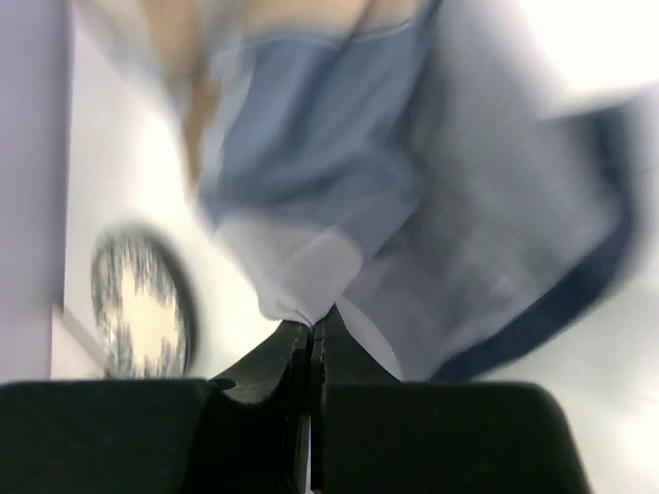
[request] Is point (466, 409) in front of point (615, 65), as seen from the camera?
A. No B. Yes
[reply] B
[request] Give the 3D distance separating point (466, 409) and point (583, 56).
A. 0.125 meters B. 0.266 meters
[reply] B
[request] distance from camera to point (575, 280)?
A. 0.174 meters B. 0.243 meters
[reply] B
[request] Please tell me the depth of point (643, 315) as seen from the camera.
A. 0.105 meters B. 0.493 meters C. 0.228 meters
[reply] C
